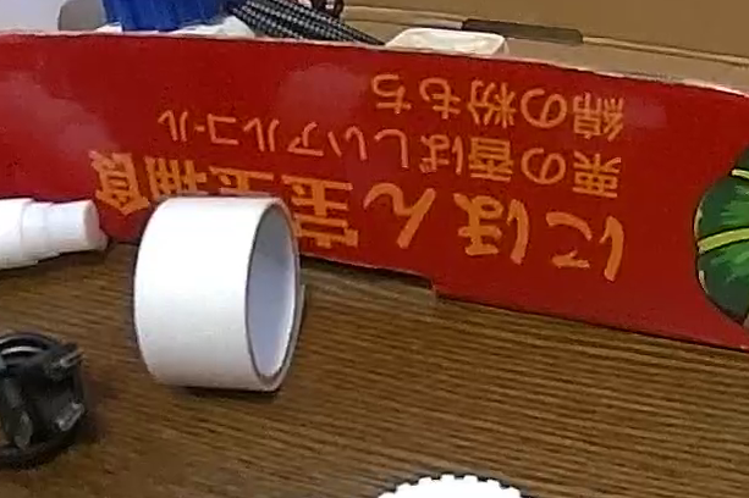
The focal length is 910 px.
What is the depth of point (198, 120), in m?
0.230
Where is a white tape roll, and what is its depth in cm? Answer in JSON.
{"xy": [216, 285], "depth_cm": 18.6}
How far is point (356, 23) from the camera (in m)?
0.439
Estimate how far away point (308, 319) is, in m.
0.237
